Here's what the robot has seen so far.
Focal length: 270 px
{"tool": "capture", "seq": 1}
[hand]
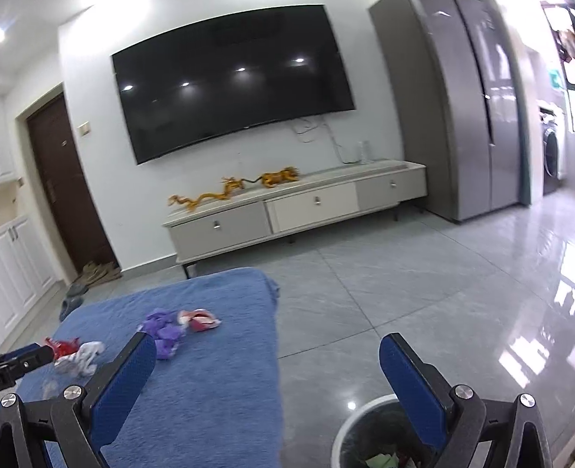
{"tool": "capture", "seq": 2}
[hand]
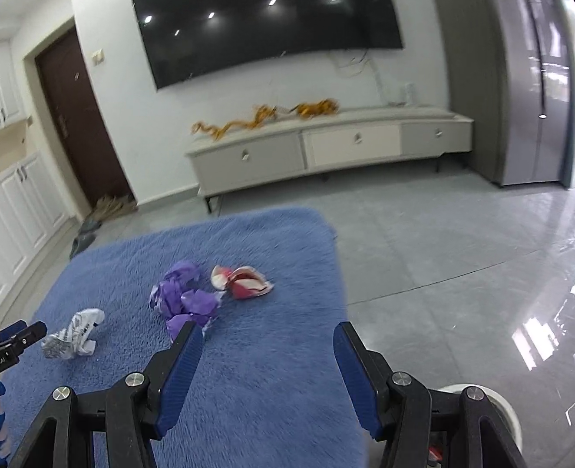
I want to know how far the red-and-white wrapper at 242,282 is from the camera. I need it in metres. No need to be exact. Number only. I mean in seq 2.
0.3

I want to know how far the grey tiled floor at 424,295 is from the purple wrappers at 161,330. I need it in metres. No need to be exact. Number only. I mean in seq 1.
1.0

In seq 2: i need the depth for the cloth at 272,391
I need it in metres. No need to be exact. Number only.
0.2

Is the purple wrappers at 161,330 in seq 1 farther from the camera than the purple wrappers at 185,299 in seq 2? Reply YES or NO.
YES.

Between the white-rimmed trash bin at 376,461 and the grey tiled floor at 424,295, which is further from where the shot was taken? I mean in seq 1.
grey tiled floor

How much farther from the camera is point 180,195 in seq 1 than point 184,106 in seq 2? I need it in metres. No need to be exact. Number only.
0.3

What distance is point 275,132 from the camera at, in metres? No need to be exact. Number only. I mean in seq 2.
1.4

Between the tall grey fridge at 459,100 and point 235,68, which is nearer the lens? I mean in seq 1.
tall grey fridge at 459,100

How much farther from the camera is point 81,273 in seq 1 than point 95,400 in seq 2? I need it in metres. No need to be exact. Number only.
2.2

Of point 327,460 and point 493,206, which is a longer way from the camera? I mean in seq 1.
point 493,206

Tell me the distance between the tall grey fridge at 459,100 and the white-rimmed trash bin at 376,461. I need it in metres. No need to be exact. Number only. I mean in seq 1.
1.8

